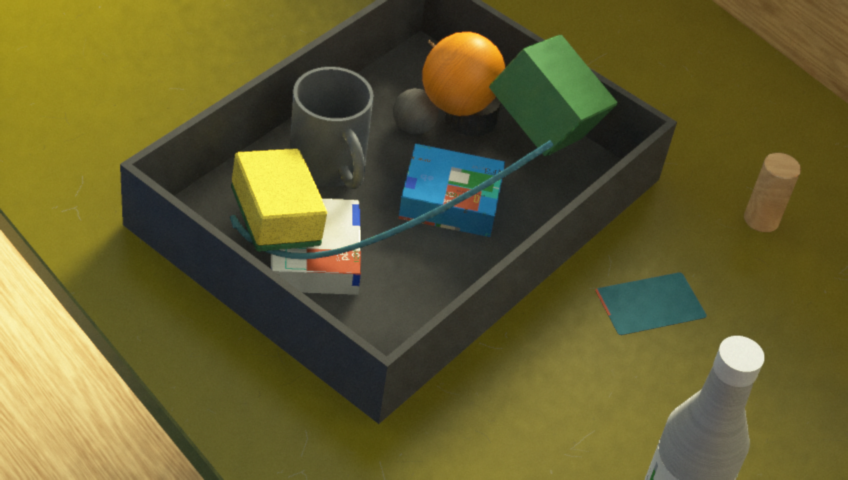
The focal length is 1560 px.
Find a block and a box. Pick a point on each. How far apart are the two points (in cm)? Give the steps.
Block: at (552, 94), depth ~ 137.9 cm
Box: at (447, 183), depth ~ 139.6 cm
Offset across the image ~ 12.1 cm
Depth offset = 139.6 - 137.9 = 1.7 cm
Straight-line distance = sqrt(offset across the image**2 + depth offset**2) = sqrt(12.1**2 + 1.7**2) = 12.2 cm
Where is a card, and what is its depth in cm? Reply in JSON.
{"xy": [650, 303], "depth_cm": 136.8}
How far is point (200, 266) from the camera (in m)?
1.309
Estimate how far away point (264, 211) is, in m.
1.285
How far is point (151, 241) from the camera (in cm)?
134.3
